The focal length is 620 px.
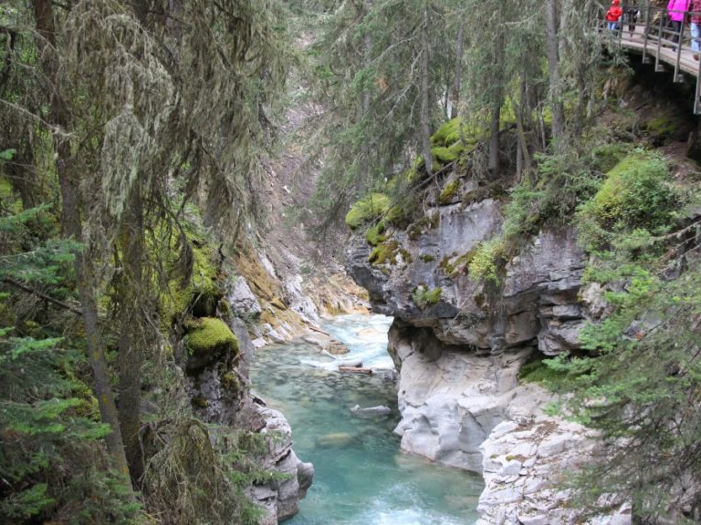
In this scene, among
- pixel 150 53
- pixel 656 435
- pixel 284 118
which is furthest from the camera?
pixel 284 118

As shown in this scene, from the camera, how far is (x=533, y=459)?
11234mm

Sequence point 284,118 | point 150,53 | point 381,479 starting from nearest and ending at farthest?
point 150,53 → point 284,118 → point 381,479

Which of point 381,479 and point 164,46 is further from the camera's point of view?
point 381,479

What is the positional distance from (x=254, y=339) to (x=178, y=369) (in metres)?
18.9

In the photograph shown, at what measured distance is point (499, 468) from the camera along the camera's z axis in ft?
37.6

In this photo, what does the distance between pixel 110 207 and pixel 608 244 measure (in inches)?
374

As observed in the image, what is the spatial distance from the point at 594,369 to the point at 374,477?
8.58 m

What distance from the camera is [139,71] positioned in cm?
549

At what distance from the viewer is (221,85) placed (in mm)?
6417

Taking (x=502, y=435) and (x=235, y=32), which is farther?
(x=502, y=435)

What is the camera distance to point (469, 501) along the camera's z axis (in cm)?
1330

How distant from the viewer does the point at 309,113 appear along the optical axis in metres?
35.8

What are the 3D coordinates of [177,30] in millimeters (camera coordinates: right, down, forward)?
(-1875, -2521, 6756)

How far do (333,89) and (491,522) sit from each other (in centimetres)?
1658

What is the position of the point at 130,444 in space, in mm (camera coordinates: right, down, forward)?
(-2454, 2038, 6978)

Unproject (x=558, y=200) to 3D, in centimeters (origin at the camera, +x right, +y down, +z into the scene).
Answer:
(449, -135, 1324)

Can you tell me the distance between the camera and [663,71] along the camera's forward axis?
12.2 metres

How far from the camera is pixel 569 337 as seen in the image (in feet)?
45.1

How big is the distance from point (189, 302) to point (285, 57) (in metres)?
4.09

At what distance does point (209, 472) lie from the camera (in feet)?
21.7

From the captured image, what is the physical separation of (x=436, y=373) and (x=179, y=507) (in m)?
11.8

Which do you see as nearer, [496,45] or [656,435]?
[656,435]
